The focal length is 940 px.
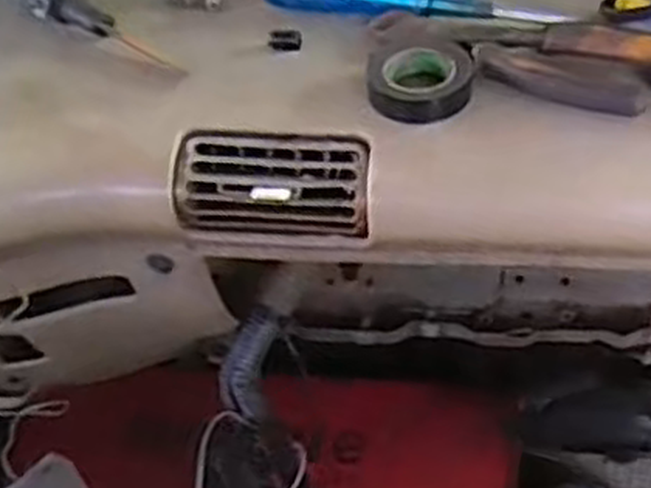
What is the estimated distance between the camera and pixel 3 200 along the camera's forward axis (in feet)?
1.684

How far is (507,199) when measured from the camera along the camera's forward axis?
1.648 feet

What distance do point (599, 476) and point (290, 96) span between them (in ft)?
1.880

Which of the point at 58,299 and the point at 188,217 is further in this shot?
the point at 58,299

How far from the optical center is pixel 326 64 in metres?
0.560

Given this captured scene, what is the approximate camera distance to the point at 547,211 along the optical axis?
1.642ft

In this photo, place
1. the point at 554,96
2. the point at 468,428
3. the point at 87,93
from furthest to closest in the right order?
the point at 468,428 > the point at 87,93 > the point at 554,96

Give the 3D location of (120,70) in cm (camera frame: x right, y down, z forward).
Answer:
(-12.1, -10.2, 57.3)

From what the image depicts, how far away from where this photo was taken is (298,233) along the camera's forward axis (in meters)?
0.537

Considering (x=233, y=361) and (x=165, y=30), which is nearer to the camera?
(x=165, y=30)

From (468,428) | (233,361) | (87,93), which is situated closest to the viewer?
(87,93)

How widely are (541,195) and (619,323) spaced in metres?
0.205

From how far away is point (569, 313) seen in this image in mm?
670

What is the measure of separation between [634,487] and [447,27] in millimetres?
581

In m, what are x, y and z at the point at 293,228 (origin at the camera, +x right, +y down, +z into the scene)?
(-0.018, -0.009, 0.535)

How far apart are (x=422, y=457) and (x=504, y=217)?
1.352 feet

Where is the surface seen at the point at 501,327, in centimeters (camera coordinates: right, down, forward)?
(12.5, 6.0, 66.0)

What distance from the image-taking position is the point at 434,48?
1.735 feet

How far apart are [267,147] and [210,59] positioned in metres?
0.078

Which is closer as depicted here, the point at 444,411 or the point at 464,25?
the point at 464,25

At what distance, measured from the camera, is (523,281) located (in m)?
0.678

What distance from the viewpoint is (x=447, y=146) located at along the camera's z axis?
1.658ft

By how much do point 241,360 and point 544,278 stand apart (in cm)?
22.6
